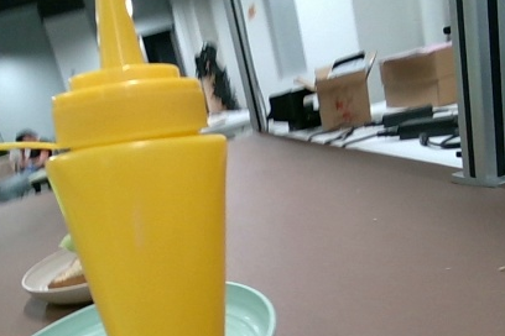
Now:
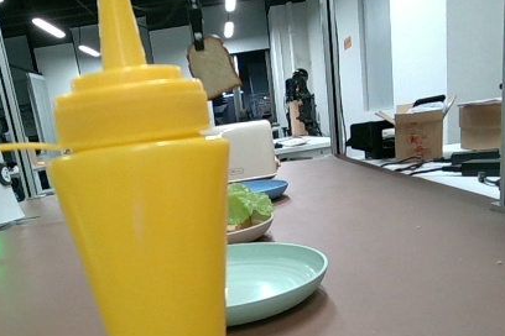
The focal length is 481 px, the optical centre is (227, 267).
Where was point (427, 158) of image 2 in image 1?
[356, 123]
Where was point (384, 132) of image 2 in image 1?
[305, 100]
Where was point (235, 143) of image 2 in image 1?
hidden
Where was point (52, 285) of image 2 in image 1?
out of view
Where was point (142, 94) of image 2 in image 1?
moved
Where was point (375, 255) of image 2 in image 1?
[333, 273]
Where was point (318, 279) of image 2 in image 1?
out of view
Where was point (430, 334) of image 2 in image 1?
out of view
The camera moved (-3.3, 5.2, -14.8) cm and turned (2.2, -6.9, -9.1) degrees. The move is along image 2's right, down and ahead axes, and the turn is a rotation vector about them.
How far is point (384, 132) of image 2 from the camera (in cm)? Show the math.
In image 1: (305, 100)
Lens distortion: small
Corrected for the turn = (305, 100) rotated by (-2.2, 6.9, 9.1) degrees = (389, 135)
Disparity in x = 389 - 384 = 5 px, too small to triangulate
Estimated depth ≈ 152.4 cm
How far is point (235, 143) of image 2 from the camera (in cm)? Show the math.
In image 1: hidden, so can't triangulate
Estimated depth ≈ 125.6 cm
